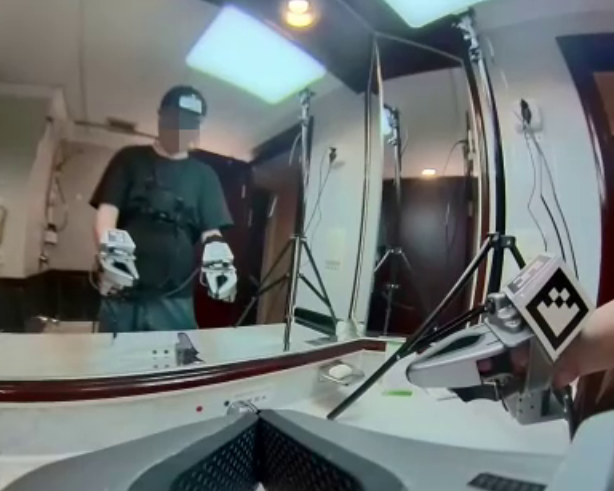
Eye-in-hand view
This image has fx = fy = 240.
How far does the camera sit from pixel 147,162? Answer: Roughly 77.4 cm.
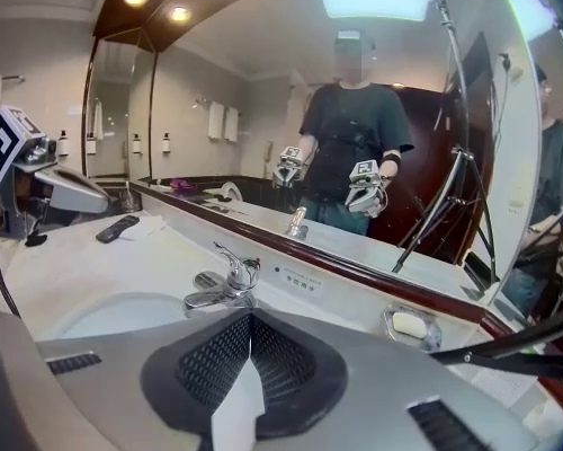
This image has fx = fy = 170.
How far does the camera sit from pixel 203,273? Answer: Roughly 38.3 cm.
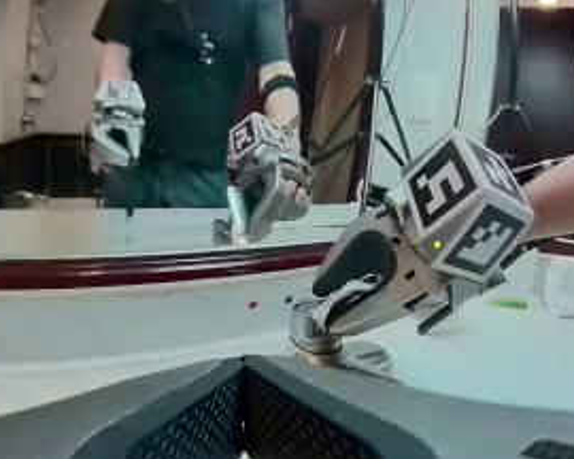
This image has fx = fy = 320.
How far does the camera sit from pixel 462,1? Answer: Roughly 81.2 cm.
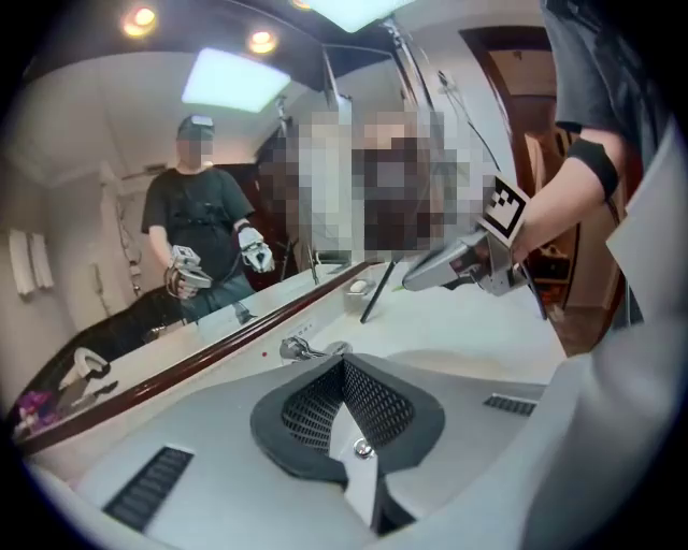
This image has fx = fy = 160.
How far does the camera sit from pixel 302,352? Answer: Roughly 24.7 cm.
